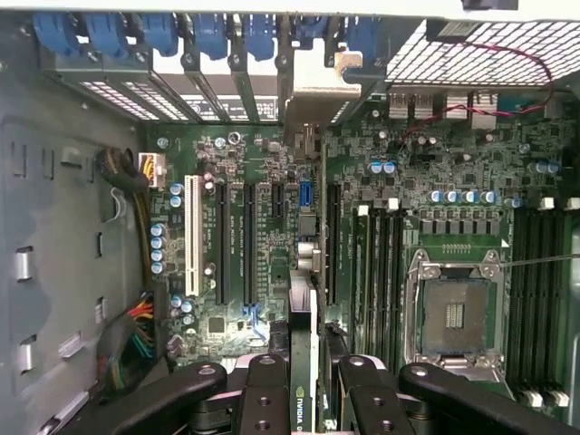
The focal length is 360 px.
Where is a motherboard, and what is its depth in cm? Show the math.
Position in the image: (401, 224)
Edge pixels: (152, 251), (561, 264)
Size in the image = √((561 - 152)² + (264 - 251)²) = 409 px
Physical size ≈ 30.9 cm
Depth = focal length × physical size / size in the image = 360 × 30.9 / 409 = 27.2 cm
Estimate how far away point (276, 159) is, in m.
0.264
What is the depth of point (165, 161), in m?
0.261
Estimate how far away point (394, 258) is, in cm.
26.8
